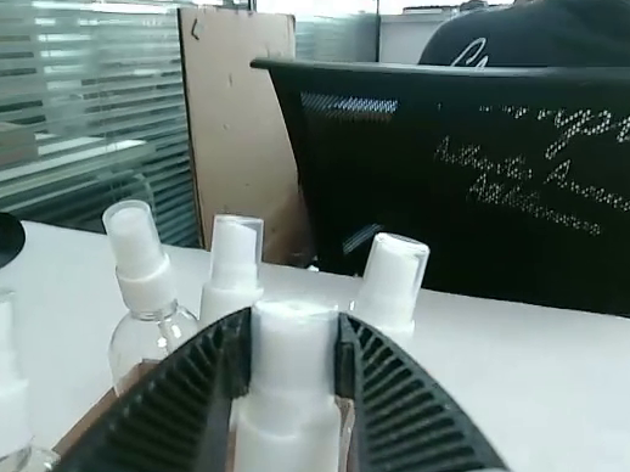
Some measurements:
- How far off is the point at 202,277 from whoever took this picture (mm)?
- 530 mm
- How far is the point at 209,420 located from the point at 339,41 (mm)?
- 2202 mm
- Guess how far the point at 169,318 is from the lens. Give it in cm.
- 23.0 cm
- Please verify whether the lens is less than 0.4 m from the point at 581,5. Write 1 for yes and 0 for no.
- 0
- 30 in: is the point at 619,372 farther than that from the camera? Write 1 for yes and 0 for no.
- 0
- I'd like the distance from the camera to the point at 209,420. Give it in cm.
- 9.9 cm
